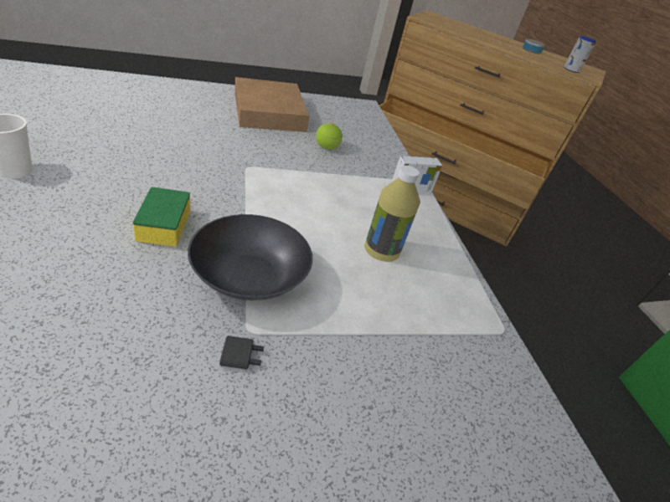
Please report the distance between the lens and the surface at column 286, row 243. Answer in cm. Leave out the unit. Answer: 73.0
Please report the distance between the lens and the surface at column 409, row 217. Answer in cm. Leave out the unit. Answer: 72.8
Please report the distance between the lens and the bottle seen at column 394, row 217. Answer in cm. Leave out the unit. Answer: 72.2
Please report the distance between the lens and the box seen at column 270, row 105. Answer in cm. Leave out the unit. Answer: 107.3
Please report the distance between the lens and the surface at column 404, row 441. Answer in cm. Leave out the unit. Answer: 54.3
Please report the distance between the lens and the bowl seen at column 249, row 256. Answer in cm. Leave out the unit. Answer: 72.2
